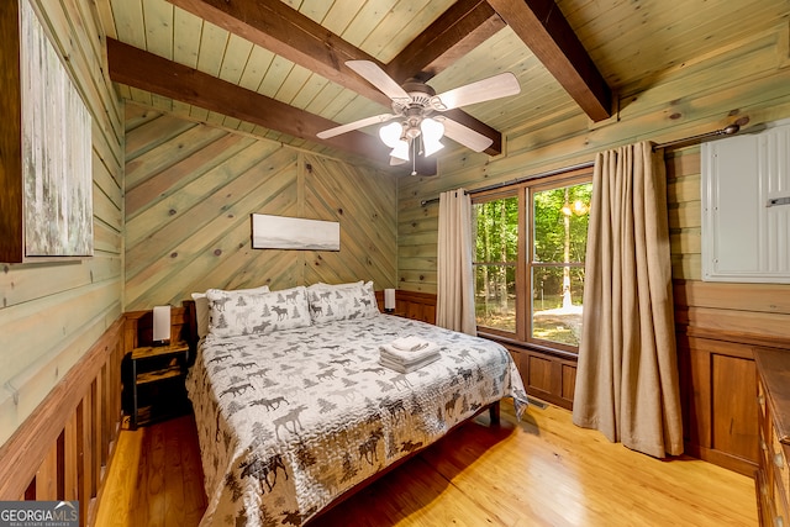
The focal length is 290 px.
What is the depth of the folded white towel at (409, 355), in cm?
181.9
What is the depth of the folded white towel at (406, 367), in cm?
179.4
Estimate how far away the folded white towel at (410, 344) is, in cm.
192.1
